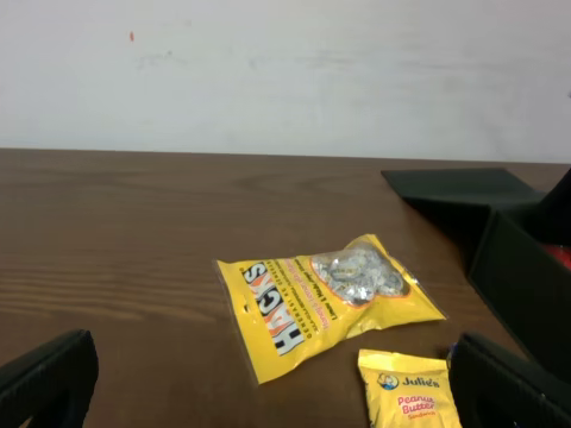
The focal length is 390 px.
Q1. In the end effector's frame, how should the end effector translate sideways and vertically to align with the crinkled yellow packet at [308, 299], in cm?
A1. 3.0 centimetres right, 11.9 centimetres down.

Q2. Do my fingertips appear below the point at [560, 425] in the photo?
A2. No.

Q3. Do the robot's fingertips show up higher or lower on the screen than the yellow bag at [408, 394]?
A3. Higher.

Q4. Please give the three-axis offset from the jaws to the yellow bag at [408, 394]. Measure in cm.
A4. 8.7 centimetres right, 13.7 centimetres down, 9.7 centimetres forward.

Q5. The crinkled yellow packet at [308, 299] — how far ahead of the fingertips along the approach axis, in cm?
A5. 17.0 centimetres.

